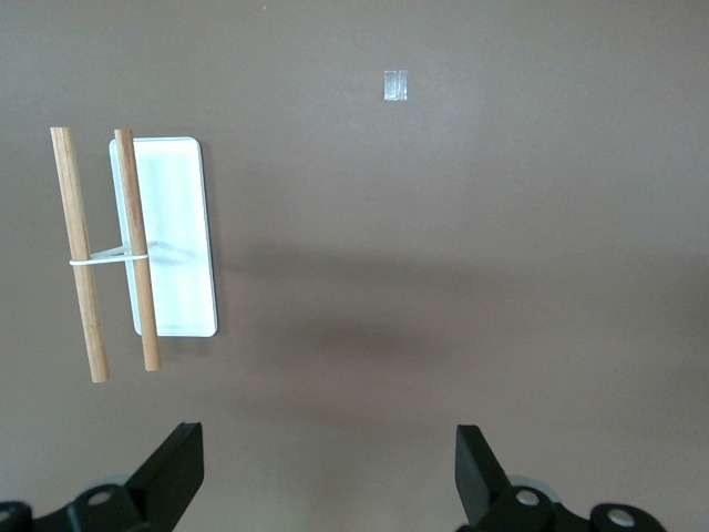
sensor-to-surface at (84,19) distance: 47.0 cm
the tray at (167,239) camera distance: 51.4 cm
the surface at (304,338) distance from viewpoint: 53.6 cm
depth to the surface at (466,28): 44.5 cm
